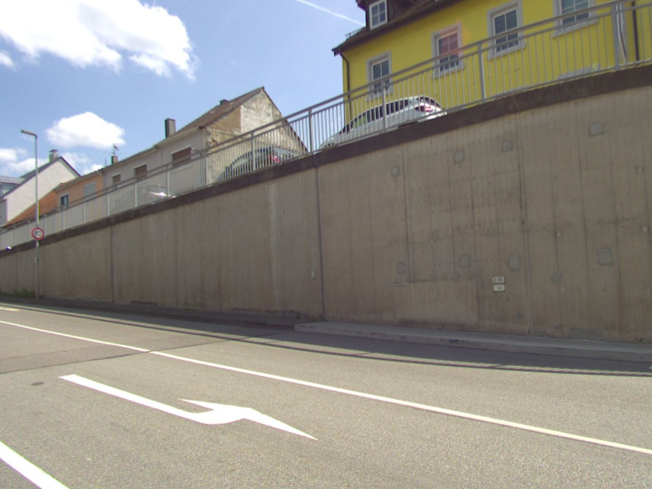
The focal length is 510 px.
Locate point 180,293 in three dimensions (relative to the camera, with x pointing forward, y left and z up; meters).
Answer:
(17.69, 4.94, -1.64)

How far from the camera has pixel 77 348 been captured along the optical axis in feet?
34.4

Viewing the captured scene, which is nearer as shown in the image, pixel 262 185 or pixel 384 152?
pixel 384 152

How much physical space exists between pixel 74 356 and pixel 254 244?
6.46m

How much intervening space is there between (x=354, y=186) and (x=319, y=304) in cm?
303

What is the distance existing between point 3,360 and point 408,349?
23.6ft

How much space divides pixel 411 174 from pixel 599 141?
381 centimetres

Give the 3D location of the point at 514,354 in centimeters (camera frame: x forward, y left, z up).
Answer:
(845, -316, -178)

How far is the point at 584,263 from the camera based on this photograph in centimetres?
900

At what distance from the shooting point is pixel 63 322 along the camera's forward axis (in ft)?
52.8

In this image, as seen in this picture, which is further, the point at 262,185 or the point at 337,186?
the point at 262,185

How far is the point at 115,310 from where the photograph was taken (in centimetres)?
1913

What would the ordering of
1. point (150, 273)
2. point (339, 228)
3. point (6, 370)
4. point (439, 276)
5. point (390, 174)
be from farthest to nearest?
point (150, 273) > point (339, 228) > point (390, 174) > point (439, 276) > point (6, 370)

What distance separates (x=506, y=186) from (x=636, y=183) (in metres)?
2.22

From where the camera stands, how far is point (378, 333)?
10672mm

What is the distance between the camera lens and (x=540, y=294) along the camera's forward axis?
9.39m

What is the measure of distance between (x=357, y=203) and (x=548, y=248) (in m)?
4.62

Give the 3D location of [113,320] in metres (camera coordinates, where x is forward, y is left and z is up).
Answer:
(16.54, 6.74, -2.35)

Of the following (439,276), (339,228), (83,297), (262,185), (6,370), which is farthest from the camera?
(83,297)

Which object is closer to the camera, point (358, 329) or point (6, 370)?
point (6, 370)

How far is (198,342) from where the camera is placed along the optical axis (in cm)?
1099

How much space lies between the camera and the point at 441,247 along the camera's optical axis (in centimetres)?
1082

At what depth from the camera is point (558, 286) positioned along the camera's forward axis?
30.2 feet
